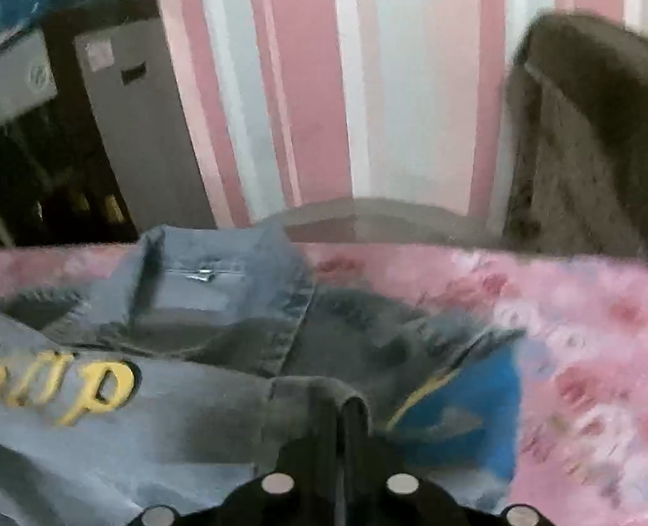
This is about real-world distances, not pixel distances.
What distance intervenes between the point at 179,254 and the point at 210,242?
2.8cm

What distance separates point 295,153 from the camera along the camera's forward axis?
75.1 cm

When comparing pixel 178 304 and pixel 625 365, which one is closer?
pixel 625 365

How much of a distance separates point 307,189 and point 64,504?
0.73 metres

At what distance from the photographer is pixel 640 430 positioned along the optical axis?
0.466 ft

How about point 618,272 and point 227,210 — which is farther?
point 227,210

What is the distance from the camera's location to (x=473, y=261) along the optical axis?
0.27 m

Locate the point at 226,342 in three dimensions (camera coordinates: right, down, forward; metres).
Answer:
(-0.057, 0.046, 0.219)

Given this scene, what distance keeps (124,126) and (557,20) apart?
68.3cm

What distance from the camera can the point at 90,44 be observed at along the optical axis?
415mm

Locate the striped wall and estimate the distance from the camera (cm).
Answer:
(398, 52), 59.1 cm

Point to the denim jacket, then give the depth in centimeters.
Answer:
[97, 459], 12.6 centimeters

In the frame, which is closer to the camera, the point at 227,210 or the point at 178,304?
the point at 178,304

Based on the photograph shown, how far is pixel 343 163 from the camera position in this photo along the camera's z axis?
2.461 ft

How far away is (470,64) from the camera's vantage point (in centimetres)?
57.7

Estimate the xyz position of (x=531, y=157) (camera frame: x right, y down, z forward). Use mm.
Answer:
(365, -198, 603)

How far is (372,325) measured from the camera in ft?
0.72

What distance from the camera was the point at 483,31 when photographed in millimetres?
534

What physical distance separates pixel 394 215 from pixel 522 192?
25.8cm
